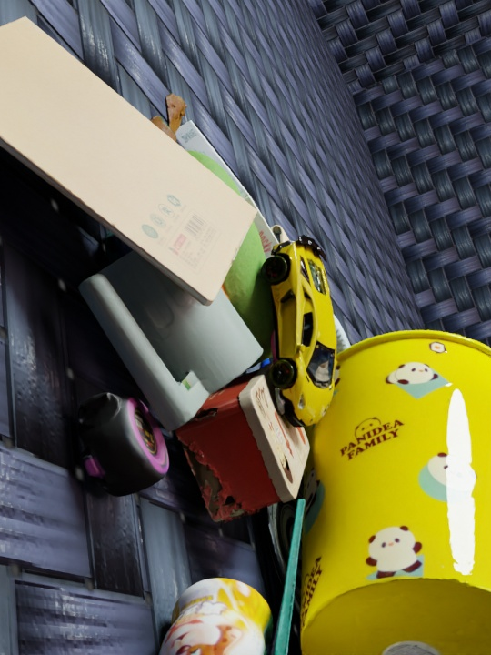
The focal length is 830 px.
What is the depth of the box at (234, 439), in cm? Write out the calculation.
Edges: (222, 389), (270, 505)
Physical size ≈ 9.9 cm
Size in pixels = sqrt((270 - 222)^2 + (505 - 389)^2) = 126 px
Depth = focal length * physical size / size in pixels = 830 * 9.9 / 126 = 65.2 cm
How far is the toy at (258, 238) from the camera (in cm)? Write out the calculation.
Edges: (166, 97), (272, 353)
Physical size ≈ 23.2 cm
Size in pixels = sqrt((272 - 166)^2 + (353 - 97)^2) = 277 px
Depth = focal length * physical size / size in pixels = 830 * 23.2 / 277 = 69.5 cm
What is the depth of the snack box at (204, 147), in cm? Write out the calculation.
Edges: (180, 125), (276, 245)
Physical size ≈ 15.5 cm
Size in pixels = sqrt((276 - 180)^2 + (245 - 125)^2) = 154 px
Depth = focal length * physical size / size in pixels = 830 * 15.5 / 154 = 83.5 cm
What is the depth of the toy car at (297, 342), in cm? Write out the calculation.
Edges: (298, 238), (309, 426)
Physical size ≈ 15.2 cm
Size in pixels = sqrt((309 - 298)^2 + (426 - 238)^2) = 188 px
Depth = focal length * physical size / size in pixels = 830 * 15.2 / 188 = 67.1 cm
